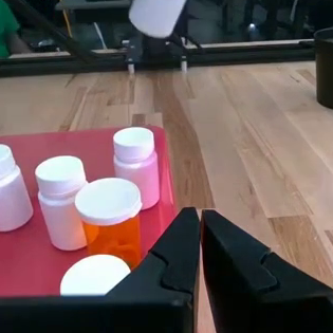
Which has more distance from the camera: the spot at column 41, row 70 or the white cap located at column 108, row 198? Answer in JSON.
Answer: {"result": "spot at column 41, row 70"}
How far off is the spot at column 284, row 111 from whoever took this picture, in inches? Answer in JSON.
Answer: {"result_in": 20.3}
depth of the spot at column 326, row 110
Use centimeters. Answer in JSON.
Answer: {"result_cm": 50.9}
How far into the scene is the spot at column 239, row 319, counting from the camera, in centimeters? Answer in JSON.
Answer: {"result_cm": 6.5}
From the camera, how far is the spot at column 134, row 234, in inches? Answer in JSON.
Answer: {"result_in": 9.1}
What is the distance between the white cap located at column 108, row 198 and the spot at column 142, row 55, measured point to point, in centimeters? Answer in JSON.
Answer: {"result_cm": 55.0}
